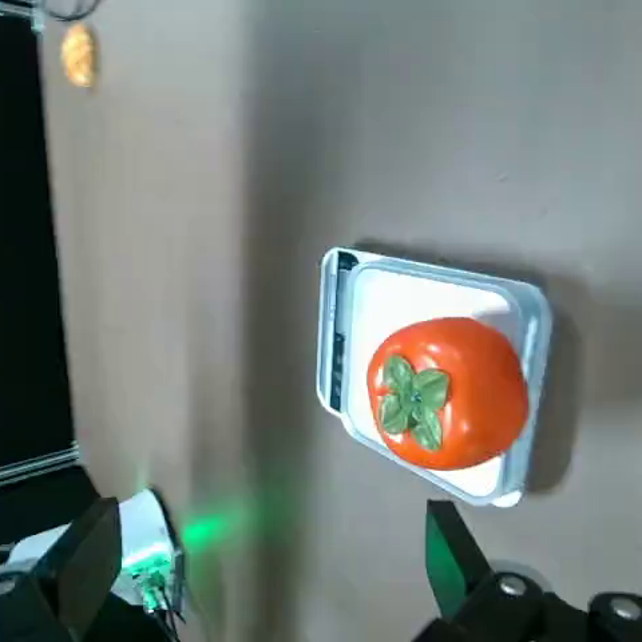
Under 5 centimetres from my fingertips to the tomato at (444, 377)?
no
